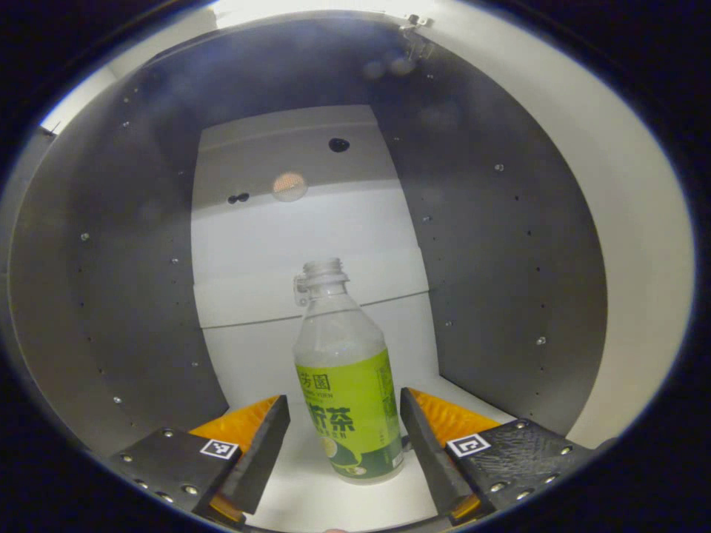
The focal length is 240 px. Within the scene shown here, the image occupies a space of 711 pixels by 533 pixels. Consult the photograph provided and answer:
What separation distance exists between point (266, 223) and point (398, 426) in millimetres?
368

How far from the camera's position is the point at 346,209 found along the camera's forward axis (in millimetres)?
396

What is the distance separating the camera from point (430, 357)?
0.378 m

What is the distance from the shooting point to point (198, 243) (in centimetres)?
34.2

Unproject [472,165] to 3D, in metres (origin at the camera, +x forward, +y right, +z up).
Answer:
(0.204, 0.123, 0.118)

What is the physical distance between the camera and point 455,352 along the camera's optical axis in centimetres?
31.3

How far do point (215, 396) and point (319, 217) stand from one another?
0.387m

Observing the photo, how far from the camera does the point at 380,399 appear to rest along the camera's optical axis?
13.5 cm

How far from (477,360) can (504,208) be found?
0.212 meters

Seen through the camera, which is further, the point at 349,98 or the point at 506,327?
the point at 349,98

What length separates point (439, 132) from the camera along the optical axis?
236 millimetres

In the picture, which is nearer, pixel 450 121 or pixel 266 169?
pixel 450 121

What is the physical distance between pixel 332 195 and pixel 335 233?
79mm

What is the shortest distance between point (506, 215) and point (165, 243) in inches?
16.07

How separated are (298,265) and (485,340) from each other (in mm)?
297

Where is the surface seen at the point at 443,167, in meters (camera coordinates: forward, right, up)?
(0.259, 0.111, 0.140)

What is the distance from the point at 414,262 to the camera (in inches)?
15.67

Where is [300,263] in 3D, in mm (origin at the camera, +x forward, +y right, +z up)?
(369, -88, 5)

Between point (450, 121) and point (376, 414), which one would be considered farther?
point (450, 121)

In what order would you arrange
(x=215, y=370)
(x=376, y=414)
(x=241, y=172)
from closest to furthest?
1. (x=376, y=414)
2. (x=215, y=370)
3. (x=241, y=172)

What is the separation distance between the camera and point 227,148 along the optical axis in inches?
14.79

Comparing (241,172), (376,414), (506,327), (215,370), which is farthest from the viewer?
(241,172)

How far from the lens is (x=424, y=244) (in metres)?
0.370
